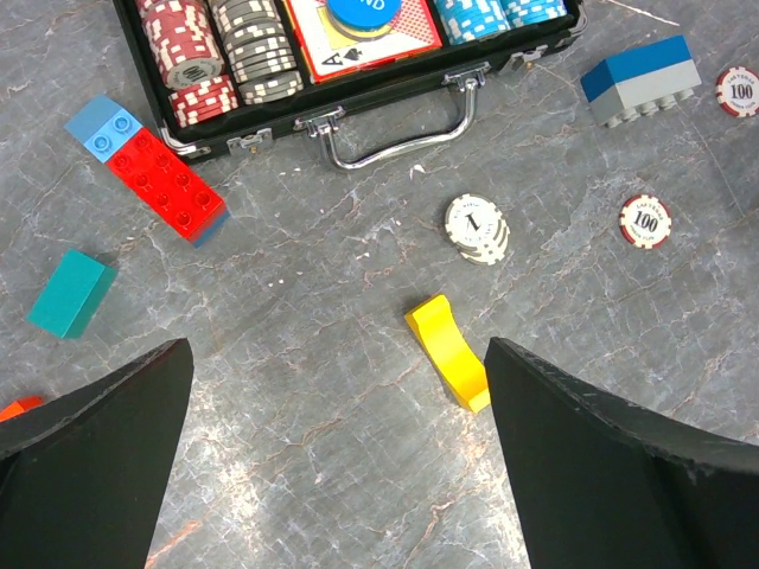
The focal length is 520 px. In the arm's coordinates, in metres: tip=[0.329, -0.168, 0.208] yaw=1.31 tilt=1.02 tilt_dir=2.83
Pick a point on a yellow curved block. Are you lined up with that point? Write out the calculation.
Yellow curved block: at (457, 362)
Spot straight below the gripper: (315, 354)
Error right in the image ≈ 0.094 m
Error up in the image ≈ -0.006 m
Image right, in the arm's axes = (cos(yaw), sin(yaw)) = (cos(1.31), sin(1.31)) = (0.258, 0.966)
Image up, in the arm's axes = (-sin(yaw), cos(yaw)) = (-0.966, 0.258)
Move = error right * image right + error up * image up = 0.094 * (0.258, 0.966) + (-0.006) * (-0.966, 0.258) = (0.030, 0.089) m
New position = tip + move = (0.329, -0.168) + (0.030, 0.089) = (0.359, -0.079) m
Distance to move = sqrt(0.030^2 + 0.089^2) = 0.094 m
Lined up (within 0.02 m)? 0.094 >= 0.02, so no
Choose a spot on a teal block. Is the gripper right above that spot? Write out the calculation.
Teal block: at (80, 281)
Spot straight below the gripper: (315, 354)
Error right in the image ≈ -0.142 m
Error up in the image ≈ 0.043 m
Image right, in the arm's axes = (cos(yaw), sin(yaw)) = (cos(1.31), sin(1.31)) = (0.258, 0.966)
Image up, in the arm's axes = (-sin(yaw), cos(yaw)) = (-0.966, 0.258)
Move = error right * image right + error up * image up = -0.142 * (0.258, 0.966) + 0.043 * (-0.966, 0.258) = (-0.078, -0.126) m
New position = tip + move = (0.329, -0.168) + (-0.078, -0.126) = (0.251, -0.294) m
Distance to move = sqrt((-0.078)^2 + (-0.126)^2) = 0.148 m
Lined up (within 0.02 m)? 0.148 >= 0.02, so no
